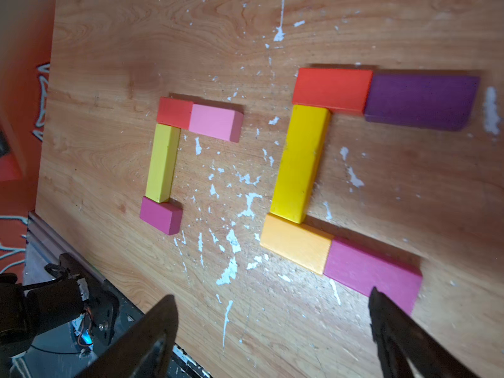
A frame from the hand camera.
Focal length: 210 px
> With respect to the gripper, is the dark red block at <174, 114> located on the left or on the right?
[A] left
[B] right
A
> Does the orange block at <331, 88> lie on the left-hand or right-hand side of the gripper?
[A] left
[B] right
B
> Figure out the distance from the fingertips to the magenta block at <161, 215>.
[A] 0.214 m
[B] 0.442 m
[C] 0.914 m
[D] 0.104 m
A
> Which is the shorter reach from the fingertips, the pink block at <356, 265> or the purple block at <426, 101>?
[A] the purple block
[B] the pink block
B
> How much approach distance remains between the fingertips and the dark red block at <174, 114>?
[A] 0.194 m
[B] 0.298 m
[C] 0.458 m
A
> Tell me the along-axis distance from the gripper's tips to the orange block at <331, 88>.
[A] 0.077 m
[B] 0.117 m
B
